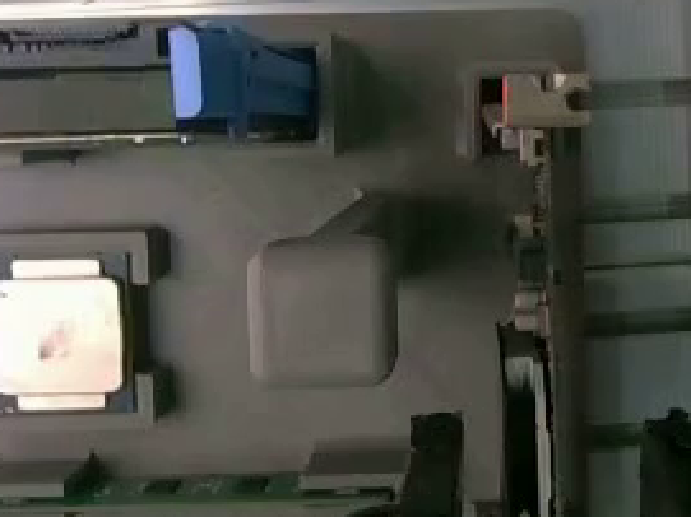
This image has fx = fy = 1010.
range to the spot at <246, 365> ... 0.359 meters
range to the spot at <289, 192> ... 0.348 meters
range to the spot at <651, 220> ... 0.339 meters
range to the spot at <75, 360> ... 0.349 meters
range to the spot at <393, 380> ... 0.354 meters
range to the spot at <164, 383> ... 0.362 meters
